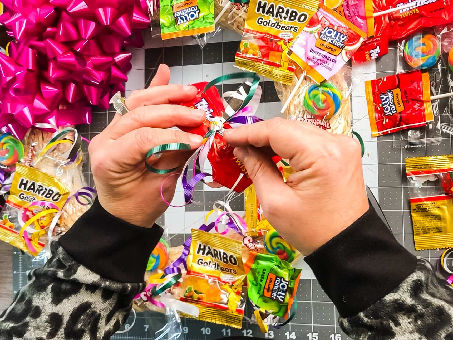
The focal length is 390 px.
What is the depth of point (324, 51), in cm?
43.5
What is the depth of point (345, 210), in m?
0.300
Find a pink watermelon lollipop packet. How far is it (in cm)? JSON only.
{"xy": [325, 44], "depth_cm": 43.3}
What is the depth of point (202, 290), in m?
0.476
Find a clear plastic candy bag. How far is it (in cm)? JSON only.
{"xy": [430, 61], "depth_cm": 45.6}
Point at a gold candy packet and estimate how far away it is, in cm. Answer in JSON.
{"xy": [215, 278], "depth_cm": 47.1}
